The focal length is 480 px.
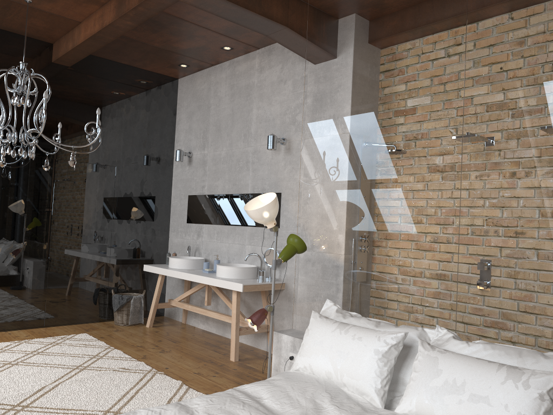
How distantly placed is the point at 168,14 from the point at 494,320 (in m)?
3.98

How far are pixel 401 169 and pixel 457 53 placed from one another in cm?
81

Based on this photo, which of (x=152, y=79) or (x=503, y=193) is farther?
(x=152, y=79)

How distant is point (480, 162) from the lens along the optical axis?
2.88 m

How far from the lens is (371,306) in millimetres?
3384

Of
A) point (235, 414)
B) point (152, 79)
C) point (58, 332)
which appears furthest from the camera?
point (152, 79)

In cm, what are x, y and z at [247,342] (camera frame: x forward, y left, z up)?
(534, 33, -151)

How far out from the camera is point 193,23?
4918 millimetres

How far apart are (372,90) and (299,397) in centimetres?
217

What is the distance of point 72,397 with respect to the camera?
348 cm

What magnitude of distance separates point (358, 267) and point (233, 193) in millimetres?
2564

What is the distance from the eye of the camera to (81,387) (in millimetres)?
3694

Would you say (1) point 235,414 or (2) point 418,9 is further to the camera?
(2) point 418,9

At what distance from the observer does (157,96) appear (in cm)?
663

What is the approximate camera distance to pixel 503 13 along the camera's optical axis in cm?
283

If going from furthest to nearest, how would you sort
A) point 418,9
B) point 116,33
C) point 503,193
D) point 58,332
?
1. point 58,332
2. point 116,33
3. point 418,9
4. point 503,193

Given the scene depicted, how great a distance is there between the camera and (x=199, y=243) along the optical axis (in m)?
6.17

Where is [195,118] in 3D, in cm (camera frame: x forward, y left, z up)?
(644, 109, 120)

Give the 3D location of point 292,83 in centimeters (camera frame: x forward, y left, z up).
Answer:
(507, -17, 131)

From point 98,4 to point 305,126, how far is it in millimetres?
2401

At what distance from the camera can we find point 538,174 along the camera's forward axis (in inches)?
104

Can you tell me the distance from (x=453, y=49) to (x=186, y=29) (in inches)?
119

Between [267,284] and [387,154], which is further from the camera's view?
[267,284]
